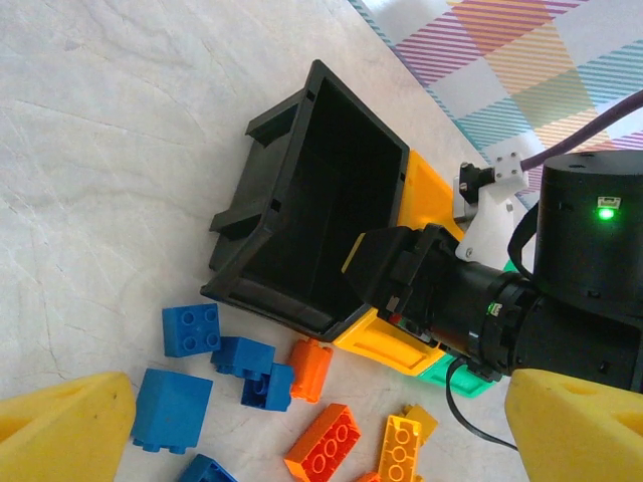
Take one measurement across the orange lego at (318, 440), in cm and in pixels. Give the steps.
True size ≈ 3.8 cm
Edges: (306, 430), (342, 459)
Apparent size = √((342 - 306)² + (459 - 430)²) = 46 px
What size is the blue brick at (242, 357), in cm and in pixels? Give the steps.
True size ≈ 4.0 cm
Edges: (215, 351), (271, 364)
Apparent size = √((271 - 215)² + (364 - 351)²) = 57 px
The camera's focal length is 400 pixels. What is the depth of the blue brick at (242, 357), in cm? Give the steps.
Distance = focal length · true size / apparent size = 400 · 4.0 / 57 = 28.1 cm
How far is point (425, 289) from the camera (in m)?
0.244
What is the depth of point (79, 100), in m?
0.249
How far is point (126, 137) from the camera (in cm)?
26.6
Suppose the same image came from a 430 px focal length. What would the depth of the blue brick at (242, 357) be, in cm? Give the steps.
Distance = focal length · true size / apparent size = 430 · 4.0 / 57 = 30.2 cm
